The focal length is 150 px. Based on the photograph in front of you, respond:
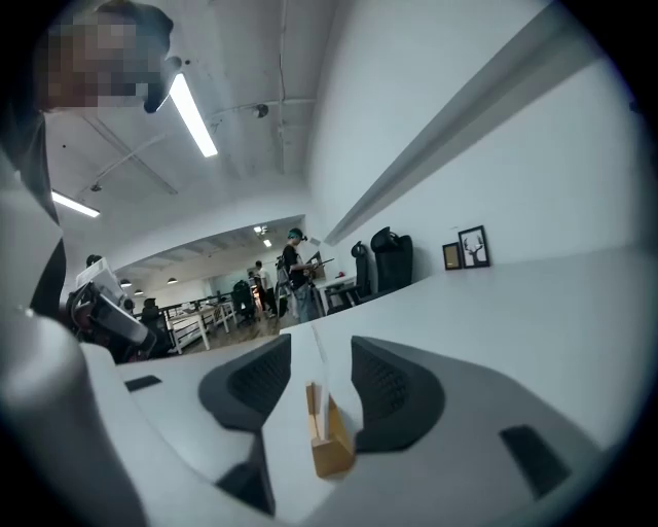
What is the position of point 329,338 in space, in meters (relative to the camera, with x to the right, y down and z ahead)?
(0.008, 0.226, 0.446)

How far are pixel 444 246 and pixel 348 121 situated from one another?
3.943ft

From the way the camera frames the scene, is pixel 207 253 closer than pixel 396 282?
No

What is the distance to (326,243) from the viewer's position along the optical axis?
2809 millimetres

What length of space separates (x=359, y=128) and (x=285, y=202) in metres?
2.08

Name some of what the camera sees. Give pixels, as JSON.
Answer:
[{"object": "holder", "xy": [334, 452]}, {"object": "card", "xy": [324, 410]}]

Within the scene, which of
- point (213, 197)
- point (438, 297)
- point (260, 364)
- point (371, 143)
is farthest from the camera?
point (213, 197)

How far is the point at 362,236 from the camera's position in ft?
5.50

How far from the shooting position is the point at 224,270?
12.351 ft

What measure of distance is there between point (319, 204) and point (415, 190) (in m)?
1.73

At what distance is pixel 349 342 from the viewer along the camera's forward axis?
0.39 m

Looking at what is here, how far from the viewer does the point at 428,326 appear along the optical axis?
337mm

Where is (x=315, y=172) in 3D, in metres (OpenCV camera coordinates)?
(-0.177, -1.372, 2.144)

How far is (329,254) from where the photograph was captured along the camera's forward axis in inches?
112.34

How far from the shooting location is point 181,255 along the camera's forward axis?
3446mm

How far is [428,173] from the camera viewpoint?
0.72 meters

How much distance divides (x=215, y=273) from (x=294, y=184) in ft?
10.25

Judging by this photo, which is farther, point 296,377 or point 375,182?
point 375,182
